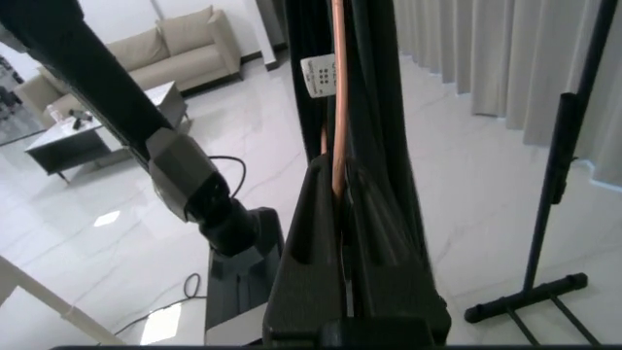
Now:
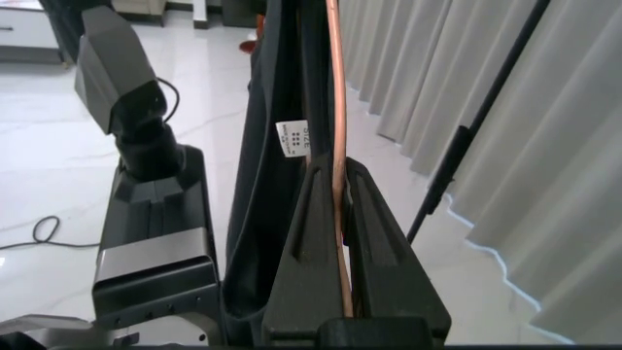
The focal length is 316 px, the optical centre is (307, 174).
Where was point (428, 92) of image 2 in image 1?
[520, 51]
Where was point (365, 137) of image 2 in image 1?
[461, 121]
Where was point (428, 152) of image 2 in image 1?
[541, 118]
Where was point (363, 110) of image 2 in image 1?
[451, 92]
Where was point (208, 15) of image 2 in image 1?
[276, 54]
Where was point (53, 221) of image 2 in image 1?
[196, 277]
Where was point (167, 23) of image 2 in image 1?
[245, 76]
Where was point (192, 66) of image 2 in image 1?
[273, 107]
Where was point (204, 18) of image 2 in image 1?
[273, 59]
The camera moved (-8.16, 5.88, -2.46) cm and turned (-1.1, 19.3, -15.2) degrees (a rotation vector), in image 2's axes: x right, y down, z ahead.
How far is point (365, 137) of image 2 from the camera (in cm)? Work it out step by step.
In image 1: (461, 121)
Lens distortion: small
With the camera's turn undone = (461, 121) rotated by (1.1, -19.3, 15.2) degrees = (353, 145)
Disparity in x = 353 - 365 = -12 px
Pixels from centre = 353 - 307 = 46 px
Depth = (focal length * move right - pixels from centre * move ahead) / disparity = (316 * (-8.16) - 46 * (-2.46)) / (-12) = (-2578.56 - (-113.16)) / (-12) = -2465.4 / (-12) = 205.5 cm
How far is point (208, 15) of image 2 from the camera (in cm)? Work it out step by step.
In image 1: (276, 54)
Lens distortion: small
With the camera's turn undone = (276, 54) rotated by (1.1, -19.3, 15.2) degrees = (199, 18)
Disparity in x = 199 - 208 = -9 px, too small to triangulate
Estimated depth: about 355.6 cm
